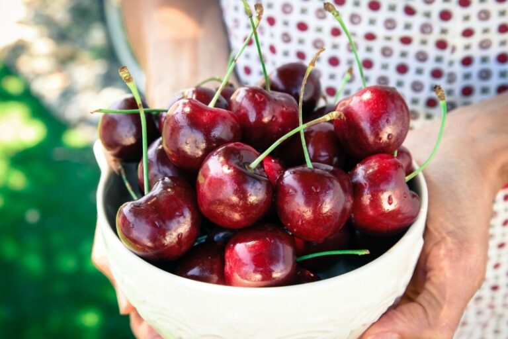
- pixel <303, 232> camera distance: 30.1 cm.
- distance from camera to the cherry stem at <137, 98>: 32.4 cm.
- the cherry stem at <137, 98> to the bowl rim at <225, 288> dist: 8.2 cm.
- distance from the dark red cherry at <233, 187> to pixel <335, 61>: 17.0 cm.
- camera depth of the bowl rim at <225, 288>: 28.8 cm.
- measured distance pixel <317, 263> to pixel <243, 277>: 3.6 cm.
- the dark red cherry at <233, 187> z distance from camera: 29.6 cm.
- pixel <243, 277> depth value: 29.4 cm.
